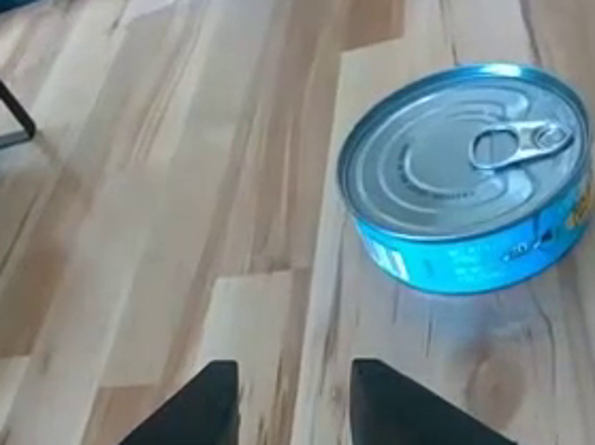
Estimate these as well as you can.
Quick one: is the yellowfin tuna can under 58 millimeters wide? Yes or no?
no
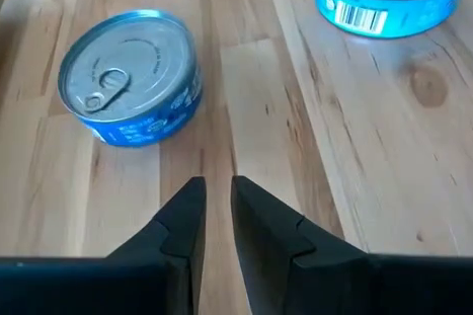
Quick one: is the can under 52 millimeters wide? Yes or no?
no
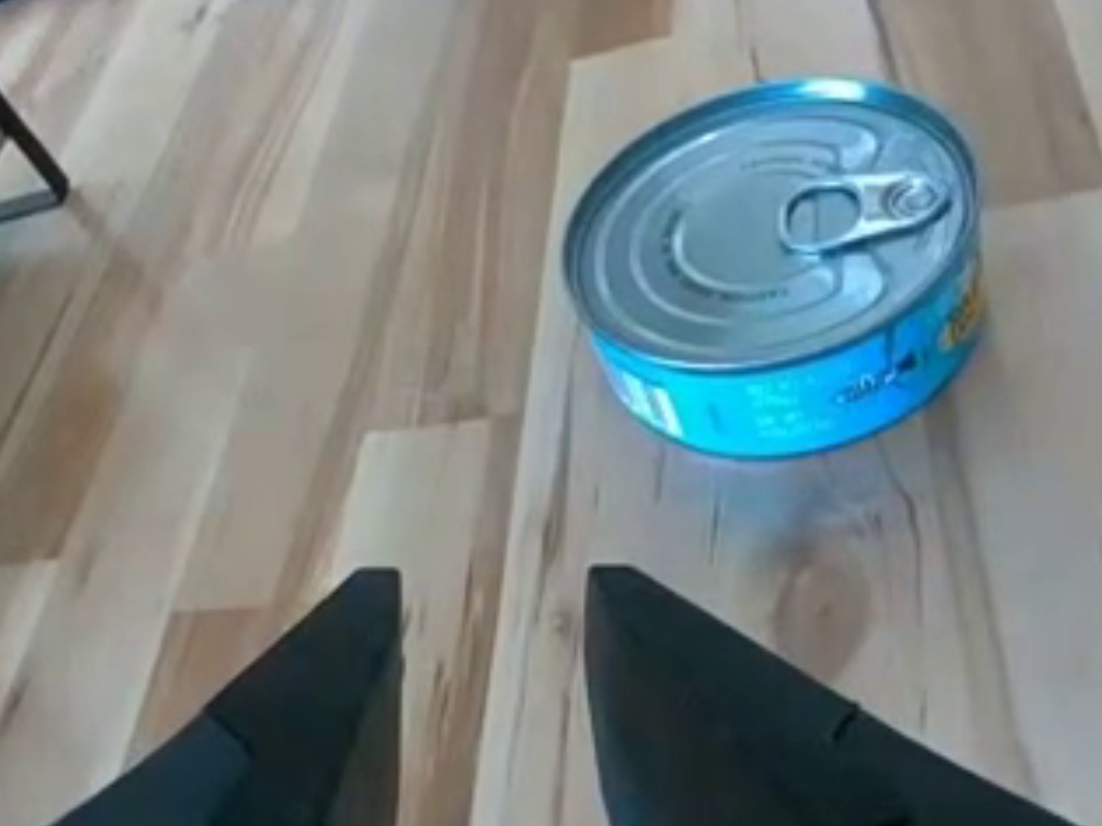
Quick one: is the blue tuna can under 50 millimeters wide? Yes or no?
no
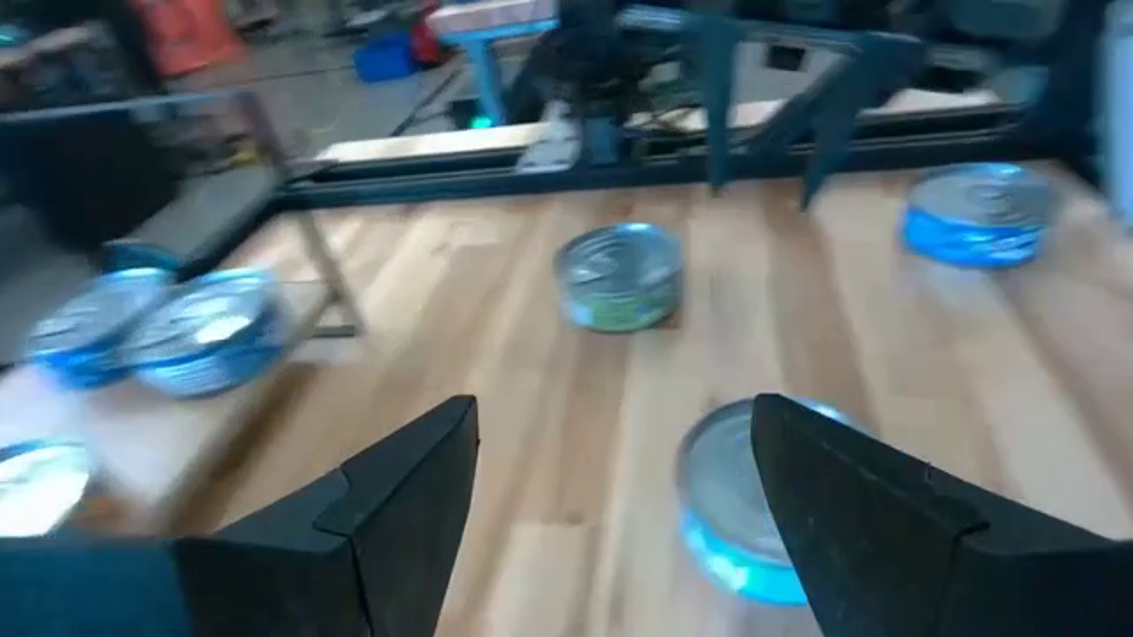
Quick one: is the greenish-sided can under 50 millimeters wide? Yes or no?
no
